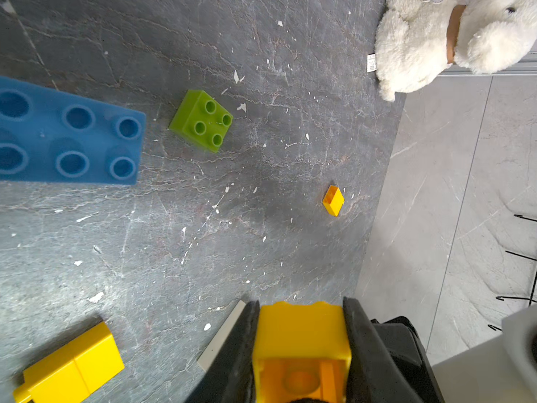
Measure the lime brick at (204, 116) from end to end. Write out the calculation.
True size ≈ 3.2 cm
Edges: (192, 141), (213, 99)
Size in the image = √((213 - 192)² + (141 - 99)²) = 47 px
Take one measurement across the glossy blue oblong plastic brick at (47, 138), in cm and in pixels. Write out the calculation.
True size ≈ 3.0 cm
Edges: (46, 181), (50, 89)
Size in the image = √((50 - 46)² + (181 - 89)²) = 92 px
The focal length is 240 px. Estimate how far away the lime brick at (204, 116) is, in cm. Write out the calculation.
Distance from the camera = focal length · true size / size in the image = 240 · 3.2 / 47 = 16.3 cm
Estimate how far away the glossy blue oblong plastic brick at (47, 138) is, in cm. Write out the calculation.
Distance from the camera = focal length · true size / size in the image = 240 · 3.0 / 92 = 7.8 cm
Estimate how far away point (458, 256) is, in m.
0.578
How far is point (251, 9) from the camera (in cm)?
21.0
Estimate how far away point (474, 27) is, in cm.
35.0
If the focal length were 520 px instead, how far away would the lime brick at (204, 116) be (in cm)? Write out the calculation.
Distance from the camera = focal length · true size / size in the image = 520 · 3.2 / 47 = 35.4 cm
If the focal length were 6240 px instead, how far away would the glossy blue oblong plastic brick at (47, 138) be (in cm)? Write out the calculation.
Distance from the camera = focal length · true size / size in the image = 6240 · 3.0 / 92 = 203.5 cm
